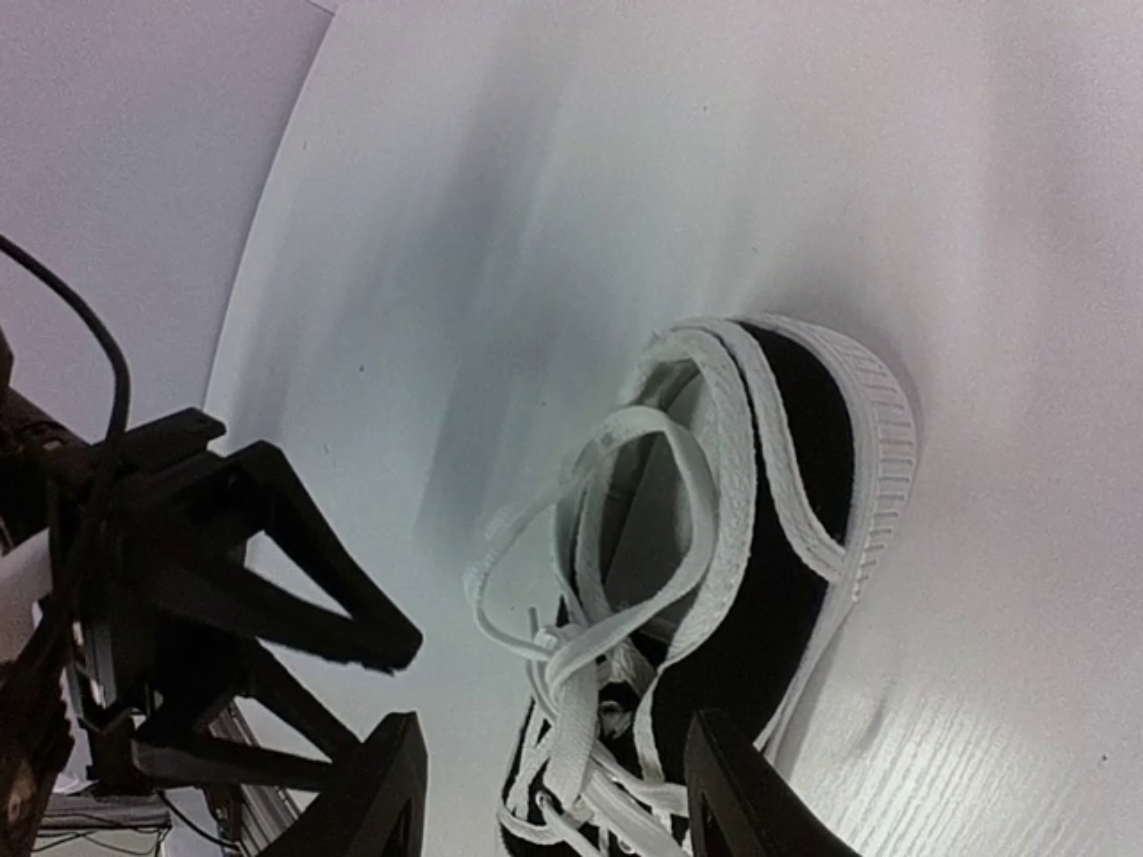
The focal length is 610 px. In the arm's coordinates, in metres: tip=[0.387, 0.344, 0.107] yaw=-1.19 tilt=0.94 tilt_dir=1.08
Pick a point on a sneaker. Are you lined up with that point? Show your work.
Sneaker: pixel (727, 507)
Going straight down, the gripper lands at: (695, 689)
Gap right in the picture: about 0.016 m
Gap up in the picture: about 0.040 m
Picture right, in the arm's axes = (cos(yaw), sin(yaw)) = (cos(-1.19), sin(-1.19)) = (0.372, -0.928)
Picture up, in the arm's axes = (-sin(yaw), cos(yaw)) = (0.928, 0.372)
Move = gap right * picture right + gap up * picture up = 0.016 * (0.372, -0.928) + 0.040 * (0.928, 0.372) = (0.043, 0.000) m
Goal = tip + move = (0.387, 0.344) + (0.043, 0.000) = (0.430, 0.344) m
Length of the move = sqrt(0.043^2 + 0.000^2) = 0.043 m
Lined up (within 0.02 m)? 0.043 >= 0.02, so no
